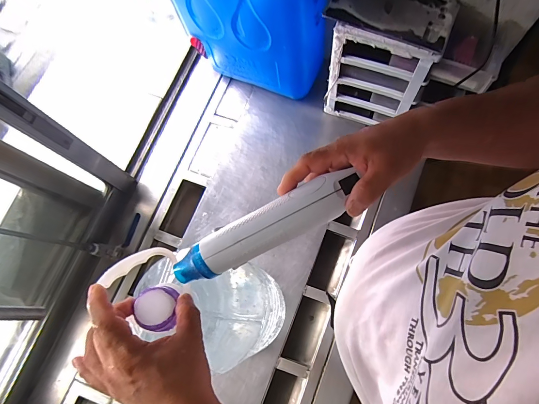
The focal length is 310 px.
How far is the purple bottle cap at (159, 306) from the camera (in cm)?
32.7
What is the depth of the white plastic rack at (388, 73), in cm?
71.1
